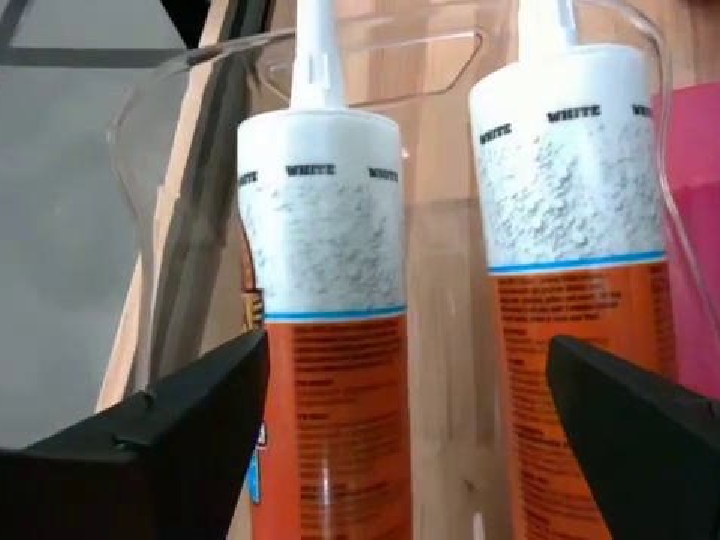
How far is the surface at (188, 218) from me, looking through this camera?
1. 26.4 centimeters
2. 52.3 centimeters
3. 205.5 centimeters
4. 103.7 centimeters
1
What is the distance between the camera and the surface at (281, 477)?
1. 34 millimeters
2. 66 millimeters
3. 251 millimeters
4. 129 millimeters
4
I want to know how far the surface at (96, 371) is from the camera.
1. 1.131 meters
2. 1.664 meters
1
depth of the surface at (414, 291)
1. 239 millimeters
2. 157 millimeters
1
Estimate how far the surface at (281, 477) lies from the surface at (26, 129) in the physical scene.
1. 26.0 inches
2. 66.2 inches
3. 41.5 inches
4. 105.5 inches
2
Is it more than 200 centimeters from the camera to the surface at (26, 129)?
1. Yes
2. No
2
